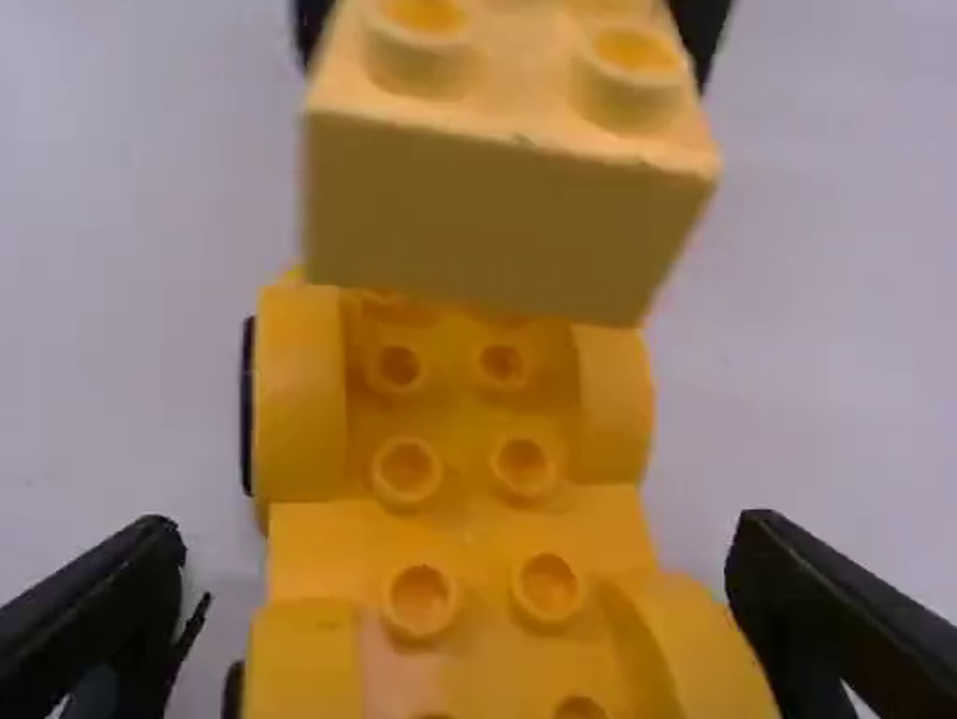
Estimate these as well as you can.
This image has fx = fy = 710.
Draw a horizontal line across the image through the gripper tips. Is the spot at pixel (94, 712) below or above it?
below
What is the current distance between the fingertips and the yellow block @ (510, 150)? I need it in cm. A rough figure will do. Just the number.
6
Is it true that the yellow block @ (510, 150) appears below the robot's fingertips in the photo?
no
